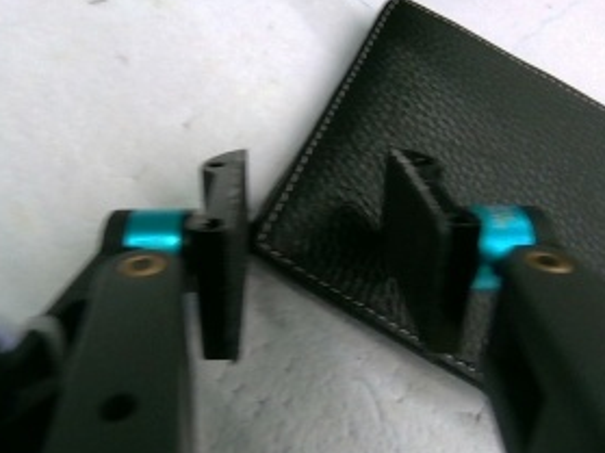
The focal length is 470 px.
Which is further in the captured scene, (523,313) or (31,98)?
(31,98)

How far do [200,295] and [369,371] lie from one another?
0.165 ft

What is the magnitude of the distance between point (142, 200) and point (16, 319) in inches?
1.38

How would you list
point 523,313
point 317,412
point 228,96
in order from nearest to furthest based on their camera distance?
point 523,313
point 317,412
point 228,96

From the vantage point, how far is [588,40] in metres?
0.191

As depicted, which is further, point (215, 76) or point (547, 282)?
point (215, 76)

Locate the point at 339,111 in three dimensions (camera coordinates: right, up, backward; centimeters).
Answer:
(0.9, 3.0, -12.2)

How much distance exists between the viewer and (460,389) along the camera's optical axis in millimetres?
115

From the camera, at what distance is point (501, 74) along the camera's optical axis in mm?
137

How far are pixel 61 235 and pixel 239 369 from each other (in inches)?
1.85

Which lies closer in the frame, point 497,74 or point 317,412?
point 317,412

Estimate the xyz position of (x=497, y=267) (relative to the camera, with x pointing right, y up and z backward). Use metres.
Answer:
(0.032, -0.007, -0.079)

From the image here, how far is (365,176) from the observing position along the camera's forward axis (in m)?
0.113

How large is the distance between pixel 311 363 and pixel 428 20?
0.106 meters

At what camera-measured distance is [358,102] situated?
0.123m

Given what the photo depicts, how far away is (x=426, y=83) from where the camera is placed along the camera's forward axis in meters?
0.131

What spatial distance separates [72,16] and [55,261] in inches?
2.58

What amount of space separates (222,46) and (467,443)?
0.118m

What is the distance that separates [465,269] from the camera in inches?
3.14

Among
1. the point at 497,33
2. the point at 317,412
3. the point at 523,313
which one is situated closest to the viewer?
the point at 523,313

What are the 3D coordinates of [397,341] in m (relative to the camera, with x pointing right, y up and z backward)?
(0.022, -0.027, -0.111)

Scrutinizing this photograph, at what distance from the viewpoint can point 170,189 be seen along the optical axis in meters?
0.109

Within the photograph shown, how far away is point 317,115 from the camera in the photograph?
130mm
